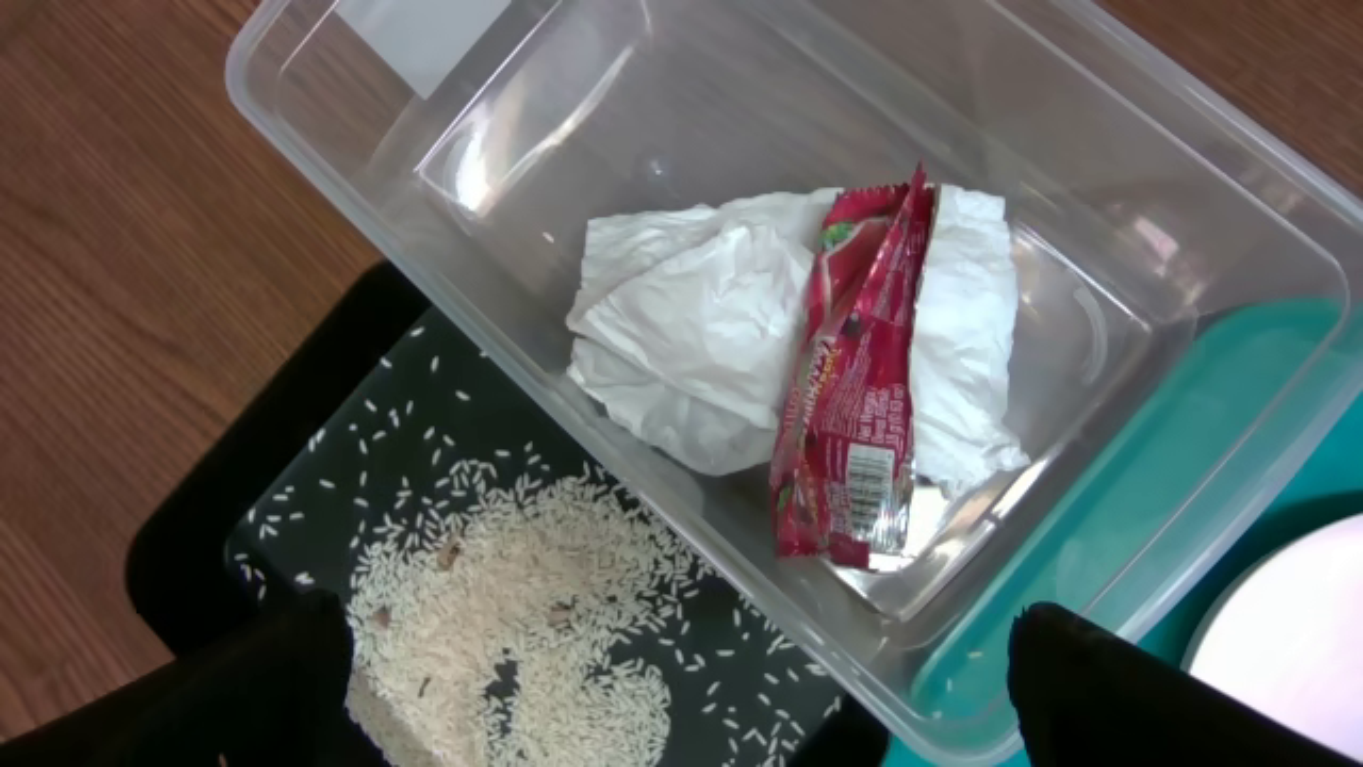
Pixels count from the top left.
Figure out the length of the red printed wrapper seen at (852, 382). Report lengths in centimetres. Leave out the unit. 13.0
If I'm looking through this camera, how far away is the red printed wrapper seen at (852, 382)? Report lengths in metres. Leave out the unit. 0.236
